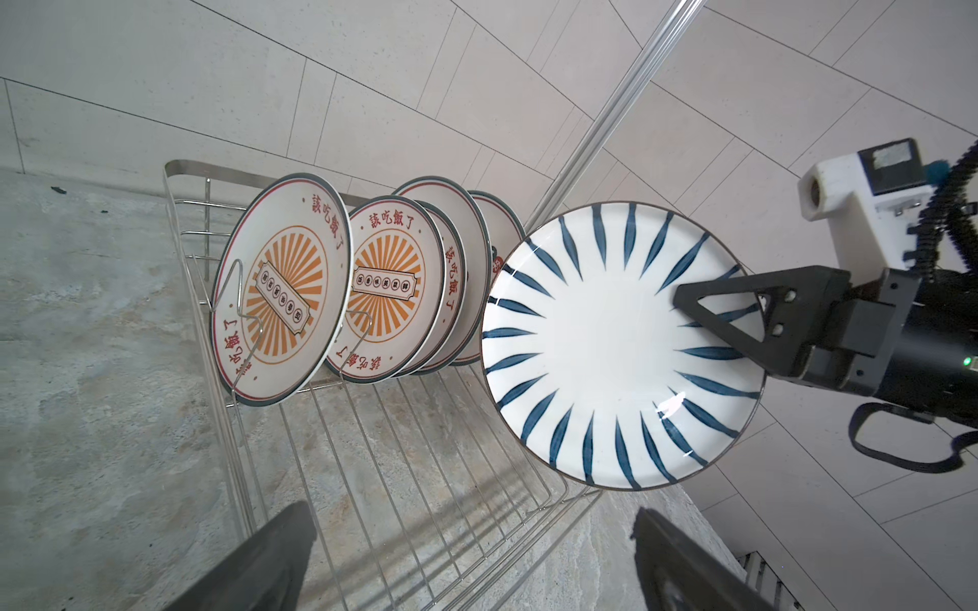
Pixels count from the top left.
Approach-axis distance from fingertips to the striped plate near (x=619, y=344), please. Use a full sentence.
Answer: The forward offset of the striped plate near (x=619, y=344) from the gripper's fingertips along the gripper's pointing direction is 17 centimetres.
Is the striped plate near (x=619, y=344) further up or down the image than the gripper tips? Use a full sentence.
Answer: In the image, the striped plate near (x=619, y=344) appears further up.
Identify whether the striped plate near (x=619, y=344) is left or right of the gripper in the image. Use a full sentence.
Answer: For alignment with the striped plate near (x=619, y=344), the direction of travel is right.
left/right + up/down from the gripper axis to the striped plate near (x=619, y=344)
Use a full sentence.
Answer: The in-plane displacement from the gripper axis to the striped plate near (x=619, y=344) amounts to 12 centimetres to the right and 5 centimetres down.
